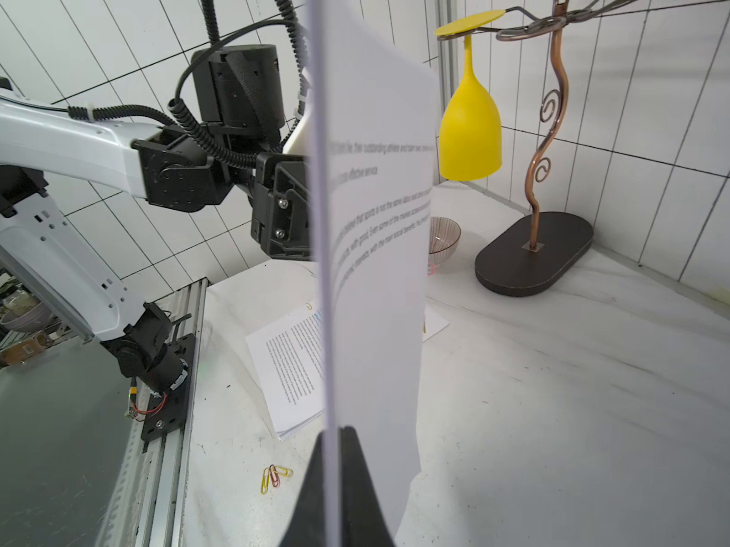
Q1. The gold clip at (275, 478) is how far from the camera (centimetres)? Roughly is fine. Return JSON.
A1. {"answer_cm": 37}

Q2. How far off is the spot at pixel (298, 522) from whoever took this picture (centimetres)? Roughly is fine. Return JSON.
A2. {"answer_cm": 6}

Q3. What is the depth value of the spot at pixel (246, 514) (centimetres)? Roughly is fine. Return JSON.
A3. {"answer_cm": 35}

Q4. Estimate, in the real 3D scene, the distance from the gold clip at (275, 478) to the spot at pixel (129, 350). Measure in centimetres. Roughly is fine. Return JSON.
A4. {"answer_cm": 27}

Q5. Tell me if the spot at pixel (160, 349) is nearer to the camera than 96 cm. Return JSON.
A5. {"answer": true}

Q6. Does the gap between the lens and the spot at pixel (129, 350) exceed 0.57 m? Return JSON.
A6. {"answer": false}

